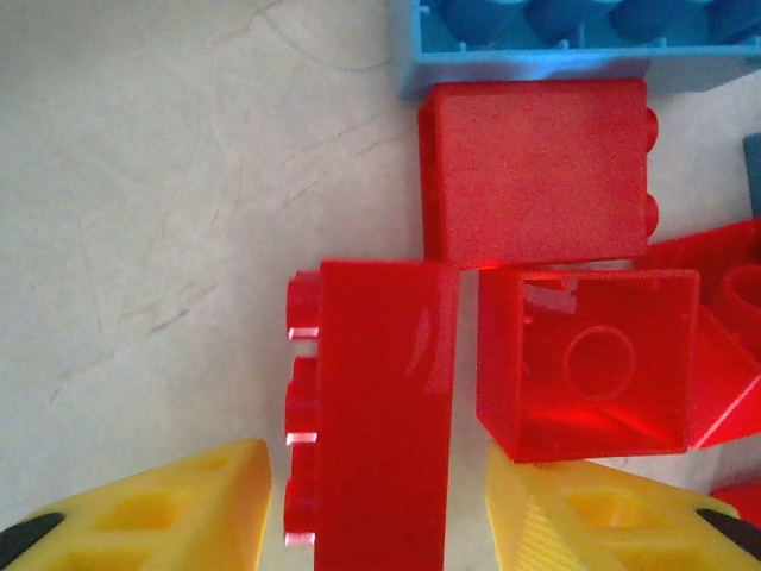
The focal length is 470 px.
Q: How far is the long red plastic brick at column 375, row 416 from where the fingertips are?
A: The gap is 3.3 cm.
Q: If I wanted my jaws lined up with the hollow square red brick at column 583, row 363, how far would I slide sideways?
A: For the hollow square red brick at column 583, row 363: 3.4 cm right.
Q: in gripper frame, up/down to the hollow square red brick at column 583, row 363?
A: You need 2.7 cm up.
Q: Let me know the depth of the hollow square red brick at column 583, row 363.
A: It's 7.8 cm away.
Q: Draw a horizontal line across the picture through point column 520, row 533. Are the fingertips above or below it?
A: The fingertips appear above point column 520, row 533 in the picture.
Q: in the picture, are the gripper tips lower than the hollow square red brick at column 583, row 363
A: Yes.
